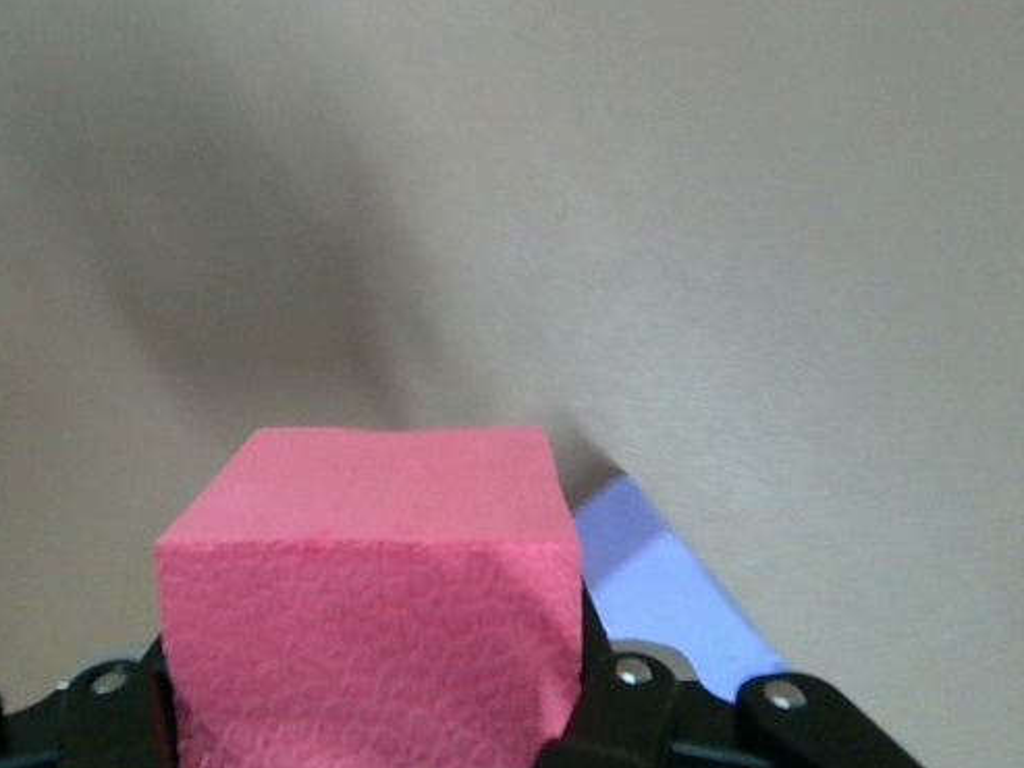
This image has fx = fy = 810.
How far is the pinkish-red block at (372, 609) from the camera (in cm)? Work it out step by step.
Actual size ≈ 6.1 cm
Opposite edges: (163, 613), (581, 607)
Size in pixels = √((581 - 163)² + (613 - 607)²) = 418 px
Distance from the camera = focal length · actual size / size in pixels = 810 · 6.1 / 418 = 11.8 cm
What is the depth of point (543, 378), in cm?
27.9
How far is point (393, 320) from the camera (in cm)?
27.8
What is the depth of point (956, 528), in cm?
28.2
